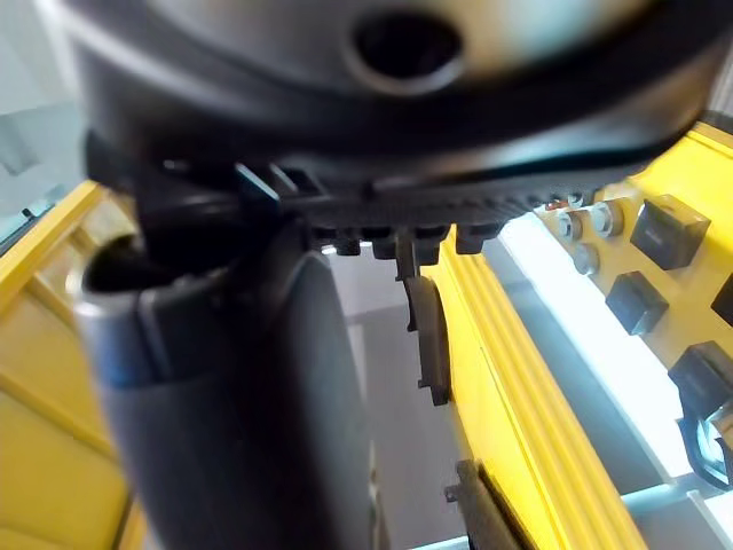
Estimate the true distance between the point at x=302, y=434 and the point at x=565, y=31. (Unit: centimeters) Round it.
About 7 cm apart.

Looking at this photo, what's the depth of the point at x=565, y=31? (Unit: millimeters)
44 mm from the camera.

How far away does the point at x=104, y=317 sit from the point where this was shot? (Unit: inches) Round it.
2 in, roughly.

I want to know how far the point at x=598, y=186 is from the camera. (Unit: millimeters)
It's roughly 62 mm from the lens.

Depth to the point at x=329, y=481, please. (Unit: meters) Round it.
Roughly 0.07 m from the viewpoint.

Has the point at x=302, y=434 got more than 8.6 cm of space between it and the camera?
No.

